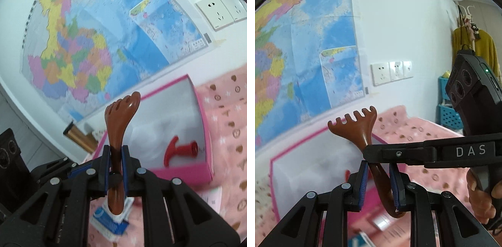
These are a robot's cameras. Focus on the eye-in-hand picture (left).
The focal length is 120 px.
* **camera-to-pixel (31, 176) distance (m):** 0.117
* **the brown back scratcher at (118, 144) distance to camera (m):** 0.118
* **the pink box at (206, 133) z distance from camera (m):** 0.136
